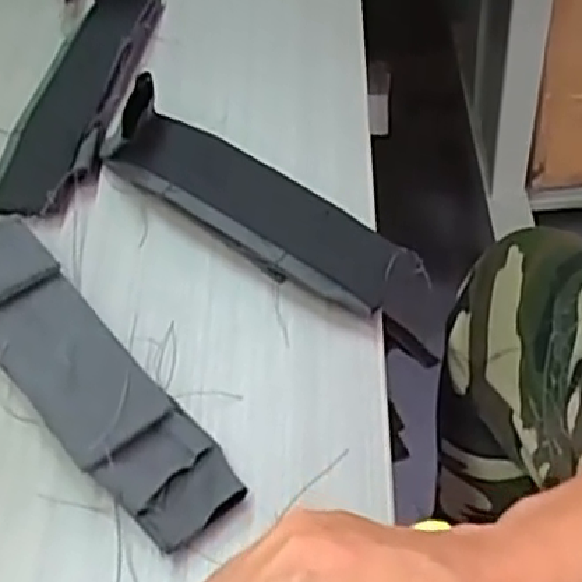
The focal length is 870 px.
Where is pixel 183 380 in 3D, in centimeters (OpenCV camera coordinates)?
(-4.9, 4.1, 40.2)

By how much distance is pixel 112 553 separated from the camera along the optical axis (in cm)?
35.7

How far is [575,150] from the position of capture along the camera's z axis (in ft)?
3.94

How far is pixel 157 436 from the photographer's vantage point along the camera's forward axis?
1.231ft

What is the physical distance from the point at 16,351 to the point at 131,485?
9.1cm

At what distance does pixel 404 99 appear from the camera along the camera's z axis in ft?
5.29

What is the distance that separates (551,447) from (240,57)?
322 millimetres

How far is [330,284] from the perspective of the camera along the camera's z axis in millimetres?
411

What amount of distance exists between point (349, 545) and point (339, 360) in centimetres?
17.6

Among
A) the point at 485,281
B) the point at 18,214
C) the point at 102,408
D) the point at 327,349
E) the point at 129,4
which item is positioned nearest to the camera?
the point at 102,408

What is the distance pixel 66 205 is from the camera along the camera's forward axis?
0.47 metres

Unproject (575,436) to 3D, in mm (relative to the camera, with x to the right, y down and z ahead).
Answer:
(171, 87, 519)

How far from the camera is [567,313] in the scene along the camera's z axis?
55.4 centimetres

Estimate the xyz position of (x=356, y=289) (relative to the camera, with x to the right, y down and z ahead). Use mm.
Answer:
(31, -1, 408)

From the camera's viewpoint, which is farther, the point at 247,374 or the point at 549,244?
the point at 549,244

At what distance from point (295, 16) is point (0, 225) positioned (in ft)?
0.79

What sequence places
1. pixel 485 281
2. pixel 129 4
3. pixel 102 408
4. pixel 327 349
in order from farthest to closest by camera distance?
pixel 485 281 → pixel 129 4 → pixel 327 349 → pixel 102 408

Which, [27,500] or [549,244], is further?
[549,244]

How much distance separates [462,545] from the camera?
24.8 cm

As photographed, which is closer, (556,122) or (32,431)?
(32,431)

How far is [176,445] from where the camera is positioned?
372mm

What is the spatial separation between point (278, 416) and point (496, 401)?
24.6 centimetres

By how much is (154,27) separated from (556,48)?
66.7 centimetres
